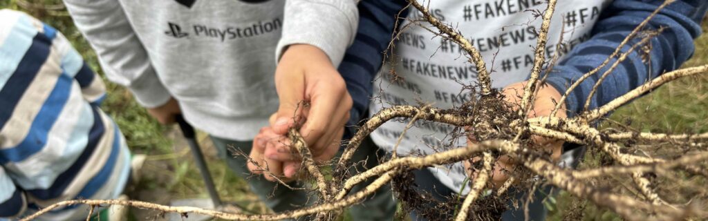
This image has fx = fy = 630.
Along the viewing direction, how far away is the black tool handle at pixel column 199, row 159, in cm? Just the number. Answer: 119.0
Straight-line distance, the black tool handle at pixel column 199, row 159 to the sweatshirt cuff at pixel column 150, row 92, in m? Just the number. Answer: 0.234
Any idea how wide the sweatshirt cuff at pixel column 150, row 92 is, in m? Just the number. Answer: 0.065
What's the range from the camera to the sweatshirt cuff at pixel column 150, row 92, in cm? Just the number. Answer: 99.1
